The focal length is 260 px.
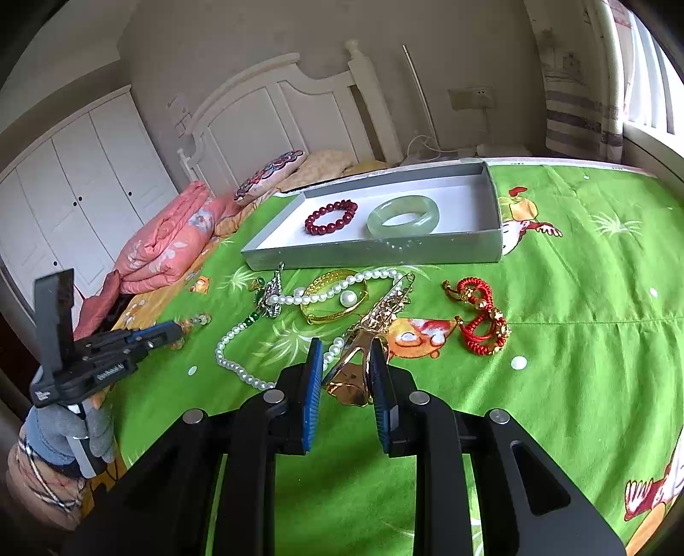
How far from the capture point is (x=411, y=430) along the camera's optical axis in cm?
6.7

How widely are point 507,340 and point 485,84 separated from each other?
3.383ft

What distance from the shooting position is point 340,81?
0.862 meters

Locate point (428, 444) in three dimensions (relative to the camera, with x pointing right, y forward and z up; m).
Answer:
(0.022, 0.056, -0.041)

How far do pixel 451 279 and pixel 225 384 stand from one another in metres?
0.206

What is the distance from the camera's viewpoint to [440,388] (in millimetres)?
135

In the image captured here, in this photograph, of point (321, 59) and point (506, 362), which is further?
point (321, 59)

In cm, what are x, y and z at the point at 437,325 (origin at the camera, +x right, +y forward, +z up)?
(6.4, 17.0, -2.9)

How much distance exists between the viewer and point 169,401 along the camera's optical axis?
19.9cm

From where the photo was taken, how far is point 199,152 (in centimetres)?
146.5

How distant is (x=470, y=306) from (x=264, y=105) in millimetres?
1361

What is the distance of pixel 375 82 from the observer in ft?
2.681

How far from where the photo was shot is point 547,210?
0.212m

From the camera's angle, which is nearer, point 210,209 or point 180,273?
point 180,273

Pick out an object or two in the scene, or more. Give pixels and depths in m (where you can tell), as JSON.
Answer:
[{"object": "grey box", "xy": [372, 254], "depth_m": 0.236}, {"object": "dark red bead bracelet", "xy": [331, 216]}, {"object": "green pendant", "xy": [267, 295], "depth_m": 0.252}, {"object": "gold bangle", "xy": [333, 295]}, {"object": "pale jade bangle", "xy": [404, 216]}, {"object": "patterned pillow", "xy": [269, 173], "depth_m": 0.961}]

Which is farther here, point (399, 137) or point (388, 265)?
point (399, 137)

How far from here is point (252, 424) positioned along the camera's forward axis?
63mm

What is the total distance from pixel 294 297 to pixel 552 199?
11.90 inches
